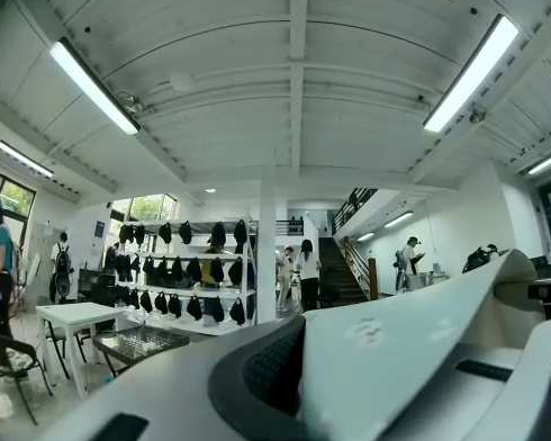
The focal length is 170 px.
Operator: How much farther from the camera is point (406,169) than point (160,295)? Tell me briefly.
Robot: Around 1.9 ft, I think.
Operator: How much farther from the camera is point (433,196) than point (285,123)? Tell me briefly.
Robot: Around 3.8 ft, I think.
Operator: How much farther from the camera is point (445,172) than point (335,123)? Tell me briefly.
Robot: Around 1.1 ft, I think.
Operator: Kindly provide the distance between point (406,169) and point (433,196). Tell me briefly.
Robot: About 5.4 ft.
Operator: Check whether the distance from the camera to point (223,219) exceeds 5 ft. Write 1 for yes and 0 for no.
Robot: 1
